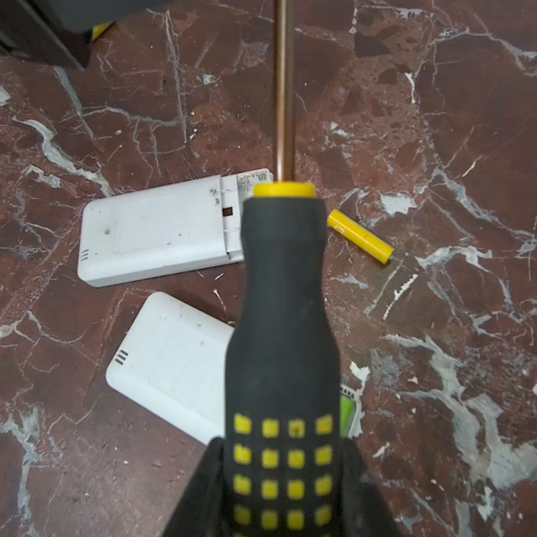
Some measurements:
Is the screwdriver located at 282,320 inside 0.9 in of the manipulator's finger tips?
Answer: nope
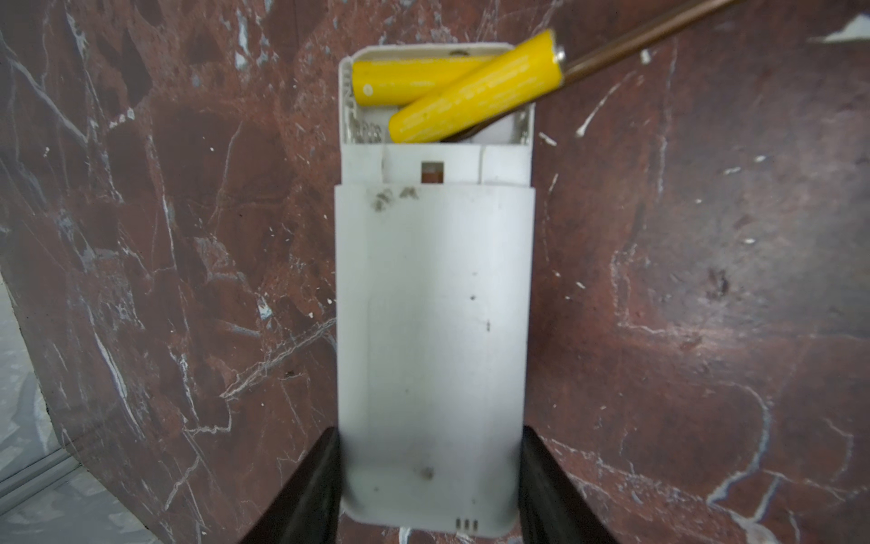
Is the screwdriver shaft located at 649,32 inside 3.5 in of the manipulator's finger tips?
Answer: nope
